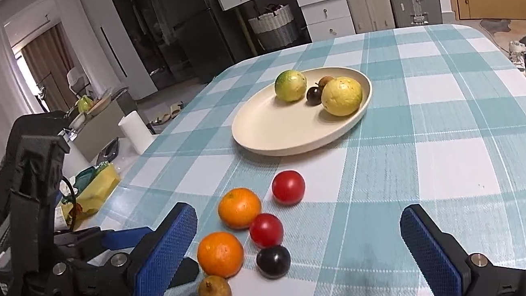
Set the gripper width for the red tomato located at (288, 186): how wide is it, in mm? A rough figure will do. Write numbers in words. Thirty-one millimetres.
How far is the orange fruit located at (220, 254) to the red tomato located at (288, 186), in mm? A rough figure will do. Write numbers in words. Eighty-seven millimetres.
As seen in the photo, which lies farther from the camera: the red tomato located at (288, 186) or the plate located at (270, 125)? The plate.
